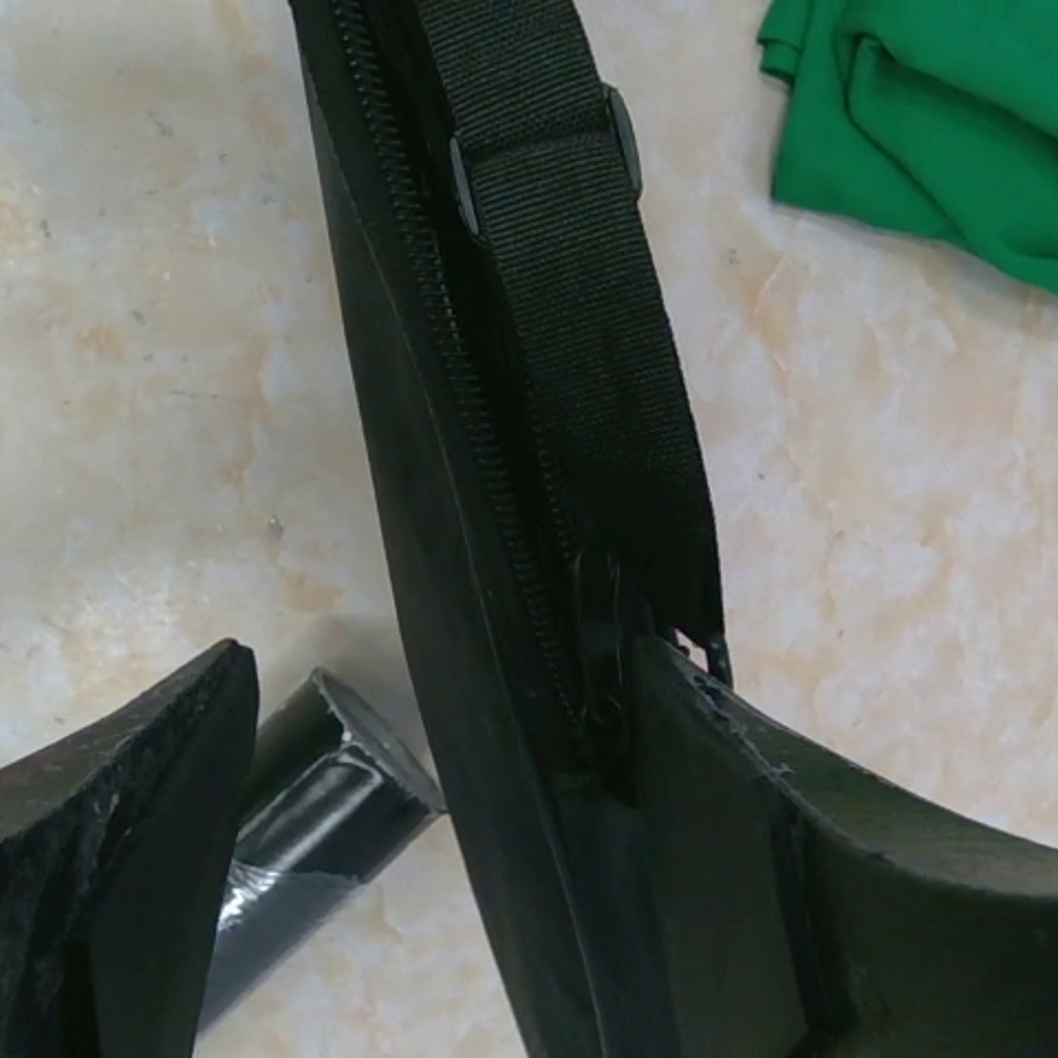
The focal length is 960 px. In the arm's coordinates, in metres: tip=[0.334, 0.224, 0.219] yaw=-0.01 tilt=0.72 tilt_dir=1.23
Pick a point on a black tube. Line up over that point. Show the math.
Black tube: pixel (338, 805)
Going straight down, the gripper lands at: (294, 486)
Error right in the picture ≈ 0.005 m
Error up in the picture ≈ -0.093 m
Picture right, in the arm's axes = (cos(yaw), sin(yaw)) = (cos(-0.01), sin(-0.01)) = (1.000, -0.010)
Picture up, in the arm's axes = (-sin(yaw), cos(yaw)) = (0.010, 1.000)
Move = error right × picture right + error up × picture up = 0.005 × (1.000, -0.010) + (-0.093) × (0.010, 1.000) = (0.004, -0.093) m
New position = tip + move = (0.334, 0.224) + (0.004, -0.093) = (0.338, 0.131) m
Length of the move = √(0.004² + (-0.093)²) = 0.093 m
Already lined up (within 0.02 m)? 0.093 ≥ 0.02, so no
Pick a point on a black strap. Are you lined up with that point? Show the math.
Black strap: pixel (545, 166)
Going straight down, the gripper lands at: (294, 486)
Error right in the picture ≈ 0.015 m
Error up in the picture ≈ 0.075 m
Picture right, in the arm's axes = (cos(yaw), sin(yaw)) = (cos(-0.01), sin(-0.01)) = (1.000, -0.010)
Picture up, in the arm's axes = (-sin(yaw), cos(yaw)) = (0.010, 1.000)
Move = error right × picture right + error up × picture up = 0.015 × (1.000, -0.010) + 0.075 × (0.010, 1.000) = (0.016, 0.075) m
New position = tip + move = (0.334, 0.224) + (0.016, 0.075) = (0.350, 0.299) m
Length of the move = √(0.016² + 0.075²) = 0.077 m
Lined up (within 0.02 m)? 0.077 ≥ 0.02, so no
